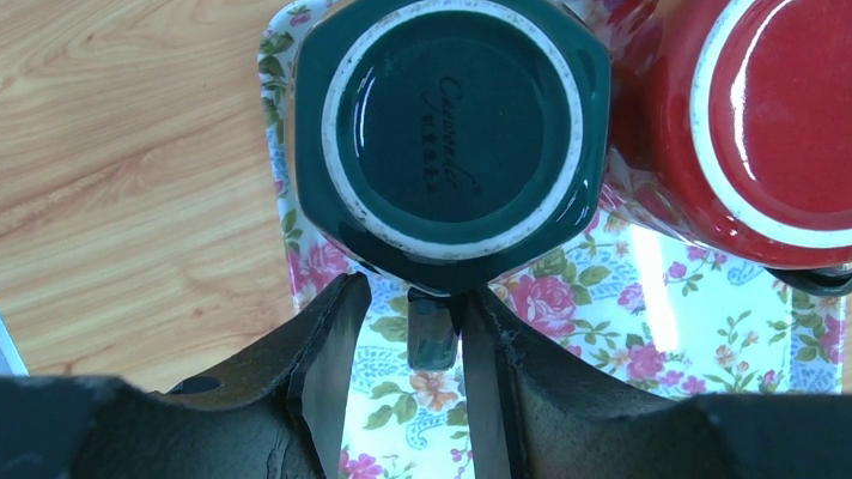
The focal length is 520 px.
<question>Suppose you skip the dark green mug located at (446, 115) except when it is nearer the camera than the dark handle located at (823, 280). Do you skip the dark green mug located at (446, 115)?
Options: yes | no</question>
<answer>no</answer>
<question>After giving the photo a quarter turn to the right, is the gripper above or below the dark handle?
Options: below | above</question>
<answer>above</answer>
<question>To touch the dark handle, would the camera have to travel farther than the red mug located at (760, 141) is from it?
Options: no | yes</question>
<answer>yes</answer>
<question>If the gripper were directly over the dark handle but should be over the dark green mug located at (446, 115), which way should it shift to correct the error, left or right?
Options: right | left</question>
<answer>left</answer>
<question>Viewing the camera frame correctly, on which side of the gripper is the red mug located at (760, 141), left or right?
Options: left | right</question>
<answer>right</answer>
